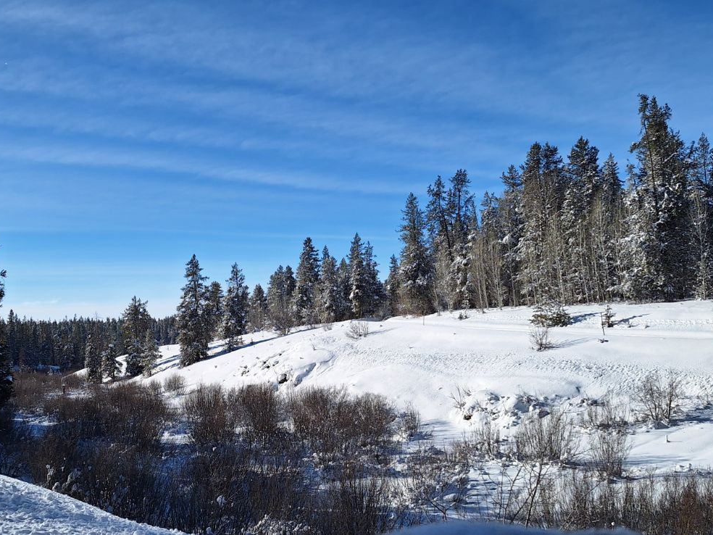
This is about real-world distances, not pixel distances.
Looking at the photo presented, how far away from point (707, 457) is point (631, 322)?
16841 millimetres

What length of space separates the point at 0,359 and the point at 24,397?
16228mm

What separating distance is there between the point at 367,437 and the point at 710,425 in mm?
9982

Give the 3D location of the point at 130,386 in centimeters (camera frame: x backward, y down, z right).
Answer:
(-3138, 810, -1547)

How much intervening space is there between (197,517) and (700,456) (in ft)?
41.3

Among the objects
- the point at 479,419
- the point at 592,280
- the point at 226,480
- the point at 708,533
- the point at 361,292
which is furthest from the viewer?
the point at 361,292

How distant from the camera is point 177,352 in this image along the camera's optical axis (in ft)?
193

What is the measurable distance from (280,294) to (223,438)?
192ft

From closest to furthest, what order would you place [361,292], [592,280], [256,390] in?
[256,390] < [592,280] < [361,292]

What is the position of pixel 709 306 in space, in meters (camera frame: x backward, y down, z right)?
(-30.73, 2.16, 19.23)

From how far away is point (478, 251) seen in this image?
4850cm

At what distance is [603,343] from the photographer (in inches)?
945

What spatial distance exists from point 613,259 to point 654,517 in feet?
129

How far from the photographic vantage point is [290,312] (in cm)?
6050

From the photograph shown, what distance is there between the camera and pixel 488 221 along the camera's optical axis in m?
54.8

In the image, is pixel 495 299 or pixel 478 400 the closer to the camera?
pixel 478 400

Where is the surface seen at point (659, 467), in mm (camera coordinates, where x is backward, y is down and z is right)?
(-13081, 4809, 7116)

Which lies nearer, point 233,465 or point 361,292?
point 233,465

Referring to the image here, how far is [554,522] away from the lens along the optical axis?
31.0ft

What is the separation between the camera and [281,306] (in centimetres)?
7023

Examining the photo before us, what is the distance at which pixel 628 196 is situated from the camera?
43.1m

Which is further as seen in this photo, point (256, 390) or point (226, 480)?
point (256, 390)

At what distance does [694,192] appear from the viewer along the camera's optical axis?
4105 centimetres
